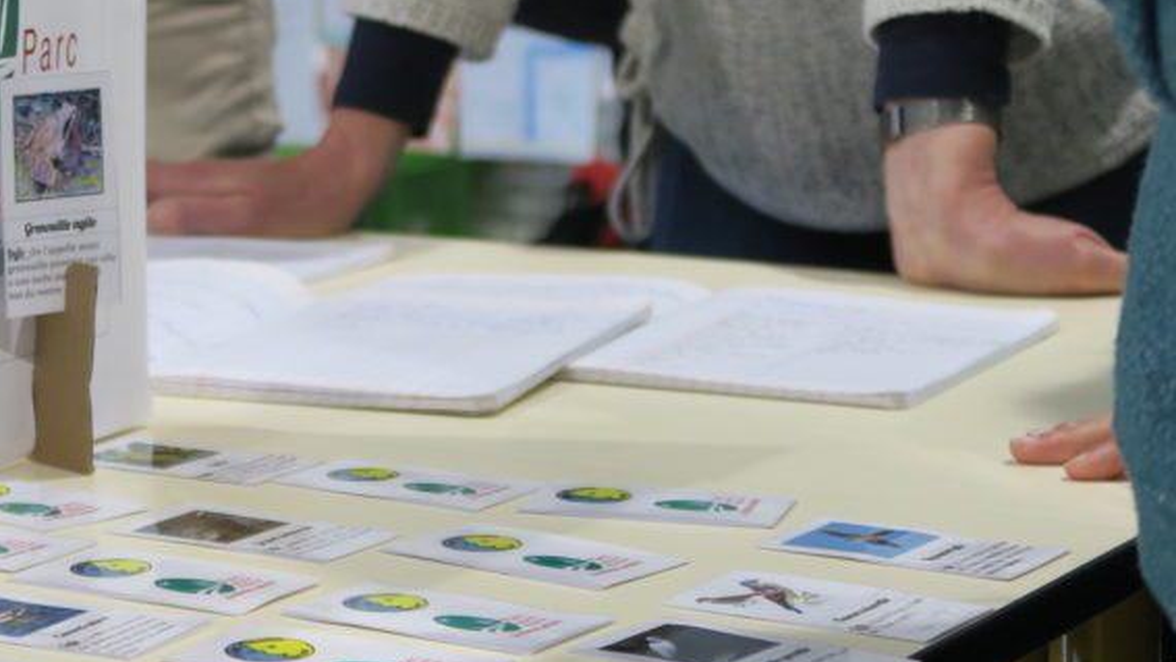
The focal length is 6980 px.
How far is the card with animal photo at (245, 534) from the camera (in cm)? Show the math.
Opposite edges: (149, 520), (369, 548)
Actual span ≈ 7.1 cm
Span in pixels = √((369 - 149)² + (548 - 520)²) = 222 px
Depth = focal length · actual span / span in pixels = 6980 · 7.1 / 222 = 223.2 cm
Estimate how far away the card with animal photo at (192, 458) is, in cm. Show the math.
Opposite edges: (97, 451), (290, 473)
Actual span ≈ 6.5 cm
Span in pixels = √((290 - 97)² + (473 - 451)²) = 194 px
Depth = focal length · actual span / span in pixels = 6980 · 6.5 / 194 = 233.9 cm
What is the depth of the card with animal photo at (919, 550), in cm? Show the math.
Opposite edges: (791, 533), (1045, 567)
Actual span ≈ 8.1 cm
Span in pixels = √((1045 - 791)² + (567 - 533)²) = 256 px
Depth = focal length · actual span / span in pixels = 6980 · 8.1 / 256 = 220.9 cm
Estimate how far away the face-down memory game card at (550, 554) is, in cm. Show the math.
Opposite edges: (390, 549), (677, 565)
Actual span ≈ 9.1 cm
Span in pixels = √((677 - 390)² + (565 - 549)²) = 287 px
Depth = focal length · actual span / span in pixels = 6980 · 9.1 / 287 = 221.3 cm
